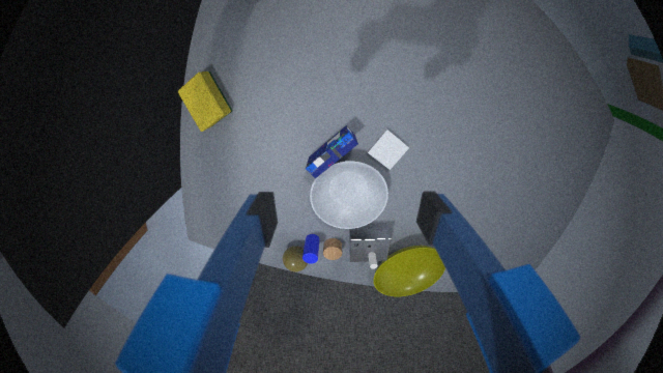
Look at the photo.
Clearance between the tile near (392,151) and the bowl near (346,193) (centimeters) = 2.0
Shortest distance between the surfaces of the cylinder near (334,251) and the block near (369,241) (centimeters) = 1.5
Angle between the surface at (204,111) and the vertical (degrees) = 90
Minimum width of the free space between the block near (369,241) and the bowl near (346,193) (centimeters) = 1.6
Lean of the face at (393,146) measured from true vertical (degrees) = 90
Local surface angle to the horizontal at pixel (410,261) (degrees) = 0
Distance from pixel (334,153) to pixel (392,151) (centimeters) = 10.7
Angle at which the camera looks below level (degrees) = 62
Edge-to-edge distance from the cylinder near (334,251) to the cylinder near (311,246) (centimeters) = 1.1
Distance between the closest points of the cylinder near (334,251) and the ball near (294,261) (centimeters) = 3.3
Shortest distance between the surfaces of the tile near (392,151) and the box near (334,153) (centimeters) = 3.4
